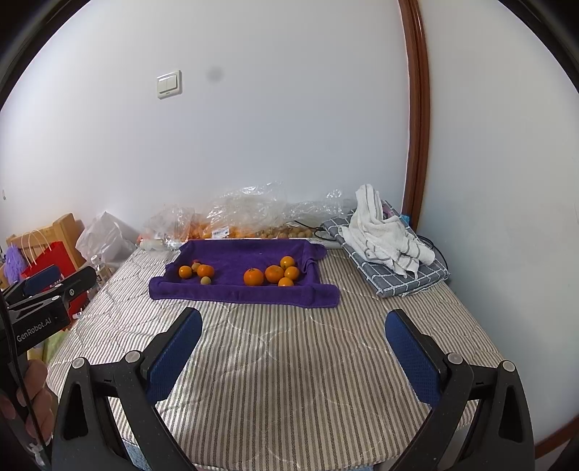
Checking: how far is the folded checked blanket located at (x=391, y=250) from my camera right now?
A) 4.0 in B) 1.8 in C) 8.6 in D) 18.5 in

D

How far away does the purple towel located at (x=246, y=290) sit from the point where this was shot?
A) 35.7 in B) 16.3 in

B

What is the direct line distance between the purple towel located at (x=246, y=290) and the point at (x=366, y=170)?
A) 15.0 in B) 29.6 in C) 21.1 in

C

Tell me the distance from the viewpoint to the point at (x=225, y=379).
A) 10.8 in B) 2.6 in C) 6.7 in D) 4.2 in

A

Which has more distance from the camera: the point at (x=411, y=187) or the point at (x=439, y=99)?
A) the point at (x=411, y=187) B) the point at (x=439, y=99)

A

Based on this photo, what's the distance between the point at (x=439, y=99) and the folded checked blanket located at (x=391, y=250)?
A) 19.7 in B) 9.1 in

A

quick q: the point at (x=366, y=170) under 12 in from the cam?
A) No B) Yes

A

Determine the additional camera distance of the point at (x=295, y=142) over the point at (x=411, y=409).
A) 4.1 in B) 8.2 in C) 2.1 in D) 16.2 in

D

